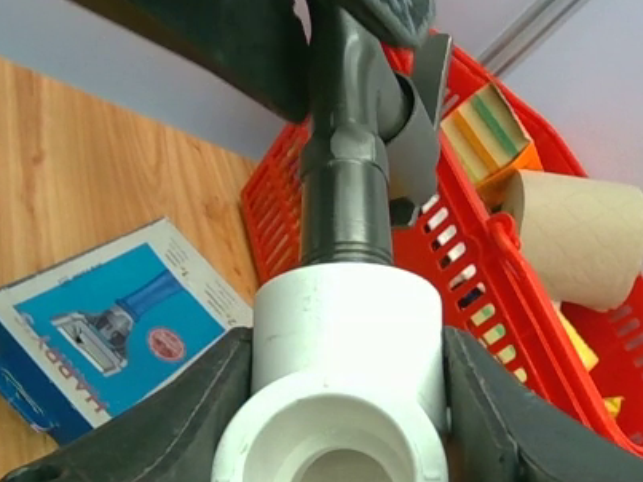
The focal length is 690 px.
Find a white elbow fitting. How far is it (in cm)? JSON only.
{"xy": [331, 458], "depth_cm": 11.2}
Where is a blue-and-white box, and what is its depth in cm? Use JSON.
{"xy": [86, 334], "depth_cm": 42.1}
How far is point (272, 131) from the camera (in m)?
0.804
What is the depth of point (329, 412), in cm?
10.5
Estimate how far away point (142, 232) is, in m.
0.514
